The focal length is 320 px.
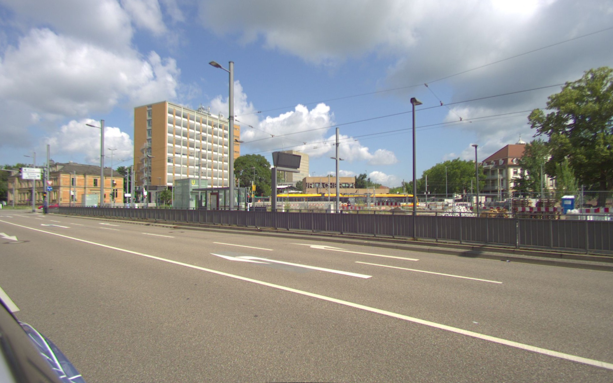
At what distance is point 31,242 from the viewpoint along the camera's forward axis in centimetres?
1105

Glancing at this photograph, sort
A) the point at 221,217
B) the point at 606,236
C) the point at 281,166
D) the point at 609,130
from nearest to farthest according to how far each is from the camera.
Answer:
the point at 606,236, the point at 281,166, the point at 221,217, the point at 609,130

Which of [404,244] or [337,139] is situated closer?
[404,244]

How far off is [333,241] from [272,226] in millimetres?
3867

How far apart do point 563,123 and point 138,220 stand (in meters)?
62.8

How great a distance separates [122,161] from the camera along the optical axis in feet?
104

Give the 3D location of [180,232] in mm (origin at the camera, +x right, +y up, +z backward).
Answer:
(-6122, -2070, -16128)

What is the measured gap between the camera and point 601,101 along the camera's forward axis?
4736cm

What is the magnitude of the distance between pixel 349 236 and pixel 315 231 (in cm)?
184

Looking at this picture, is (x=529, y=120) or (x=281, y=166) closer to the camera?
(x=281, y=166)

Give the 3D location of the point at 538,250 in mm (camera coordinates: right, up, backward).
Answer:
(6109, -1493, -8215)

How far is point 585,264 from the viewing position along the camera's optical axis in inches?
285

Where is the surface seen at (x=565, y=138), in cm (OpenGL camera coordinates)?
(3820, 740, -4615)

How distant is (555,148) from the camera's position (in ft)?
153

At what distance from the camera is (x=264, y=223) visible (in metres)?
15.1

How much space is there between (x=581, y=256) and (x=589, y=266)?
51 centimetres

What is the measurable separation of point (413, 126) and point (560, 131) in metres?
52.8

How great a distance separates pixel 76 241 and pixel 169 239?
2970 millimetres

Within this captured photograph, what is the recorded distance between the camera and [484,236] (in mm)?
9132

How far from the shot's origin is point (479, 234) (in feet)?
30.1

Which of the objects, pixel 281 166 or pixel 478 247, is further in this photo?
pixel 281 166

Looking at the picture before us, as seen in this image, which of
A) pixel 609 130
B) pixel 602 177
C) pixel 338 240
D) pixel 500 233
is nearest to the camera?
pixel 500 233

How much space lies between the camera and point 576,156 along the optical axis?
150ft
